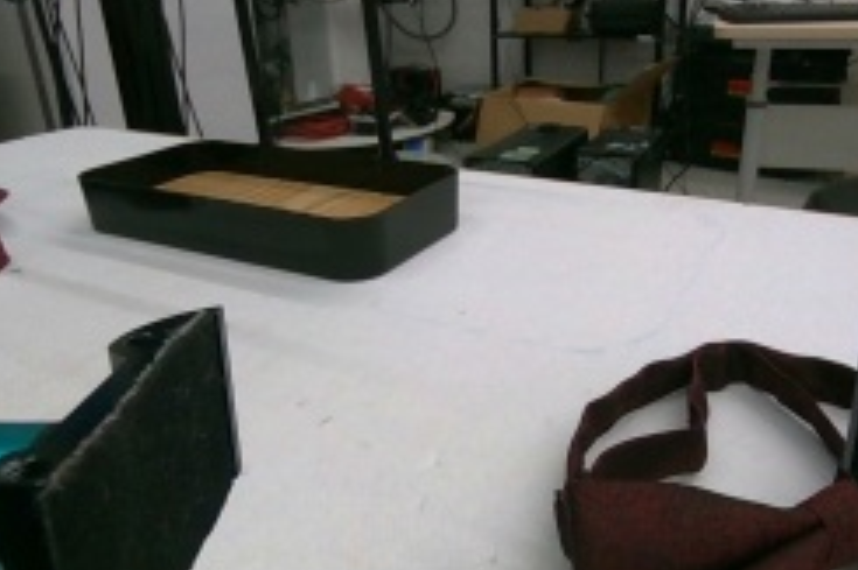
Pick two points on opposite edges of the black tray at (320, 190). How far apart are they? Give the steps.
Actual span: about 20.3 cm
Edge pixels: (84, 197), (454, 221)
Span in pixels = sqrt((454 - 84)^2 + (221 - 197)^2) = 371 px
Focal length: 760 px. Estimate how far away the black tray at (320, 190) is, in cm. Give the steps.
Distance = focal length * actual span / span in pixels = 760 * 20.3 / 371 = 41.6 cm
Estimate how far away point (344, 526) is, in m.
0.199
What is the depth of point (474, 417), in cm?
24.3
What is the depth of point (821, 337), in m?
0.283
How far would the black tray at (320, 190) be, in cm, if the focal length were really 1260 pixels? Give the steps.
Distance = focal length * actual span / span in pixels = 1260 * 20.3 / 371 = 68.9 cm
